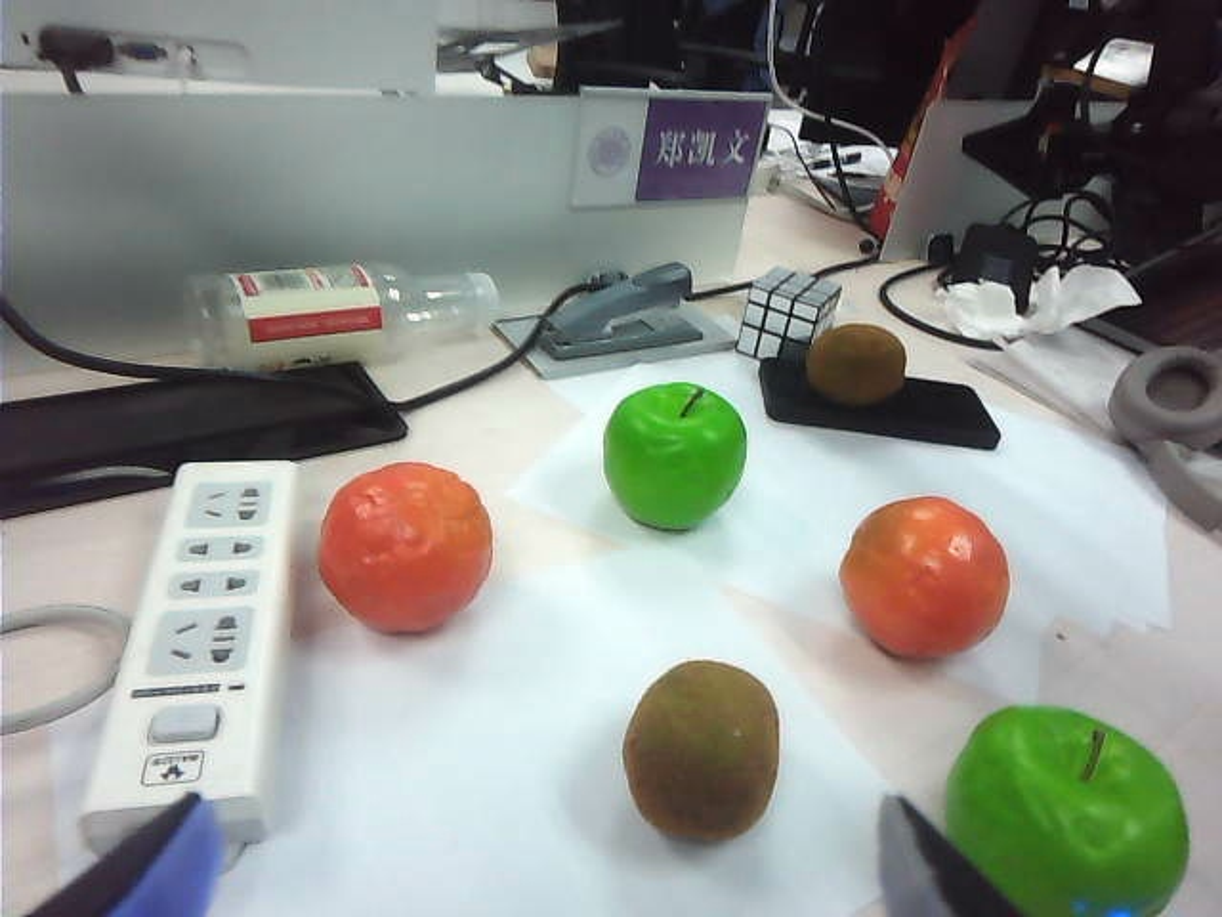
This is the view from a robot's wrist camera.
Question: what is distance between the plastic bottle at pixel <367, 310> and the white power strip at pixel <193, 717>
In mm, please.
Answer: The plastic bottle at pixel <367, 310> and the white power strip at pixel <193, 717> sit about 317 millimetres from each other.

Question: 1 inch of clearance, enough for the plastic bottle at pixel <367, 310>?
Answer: No.

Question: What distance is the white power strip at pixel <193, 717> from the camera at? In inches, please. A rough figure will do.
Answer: Measured from the camera, the white power strip at pixel <193, 717> is 12 inches away.

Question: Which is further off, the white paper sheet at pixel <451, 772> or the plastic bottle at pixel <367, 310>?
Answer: Of the white paper sheet at pixel <451, 772> and the plastic bottle at pixel <367, 310>, the camera is farther from the plastic bottle.

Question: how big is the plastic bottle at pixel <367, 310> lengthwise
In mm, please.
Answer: Measured end to end, the plastic bottle at pixel <367, 310> is approximately 199 millimetres.

